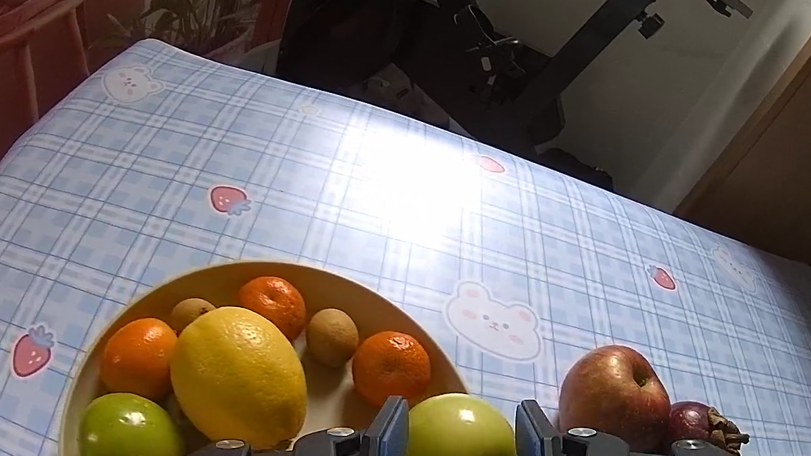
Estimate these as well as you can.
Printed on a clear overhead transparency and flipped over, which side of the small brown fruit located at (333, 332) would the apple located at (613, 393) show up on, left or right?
Left

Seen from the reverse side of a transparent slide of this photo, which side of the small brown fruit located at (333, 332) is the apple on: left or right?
Left

